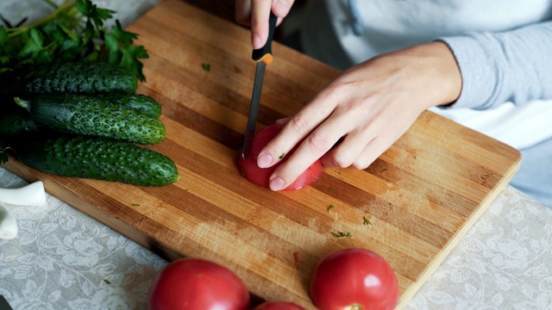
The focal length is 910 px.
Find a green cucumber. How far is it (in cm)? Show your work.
Position in the image: (97, 160)
Edges: (15, 148), (177, 170)
Size in the image = sqrt((177 - 15)**2 + (170 - 148)**2) = 163 px
Physical size ~ 12.7 cm
Depth = focal length * physical size / size in the image = 910 * 12.7 / 163 = 70.9 cm
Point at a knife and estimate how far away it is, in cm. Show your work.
Position in the image: (257, 86)
Edges: (243, 158), (271, 12)
Size in the image = sqrt((271 - 243)**2 + (158 - 12)**2) = 149 px
Physical size ~ 11.8 cm
Depth = focal length * physical size / size in the image = 910 * 11.8 / 149 = 72.1 cm
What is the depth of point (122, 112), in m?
0.720
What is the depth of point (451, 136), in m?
0.787
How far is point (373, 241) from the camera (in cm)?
70.0
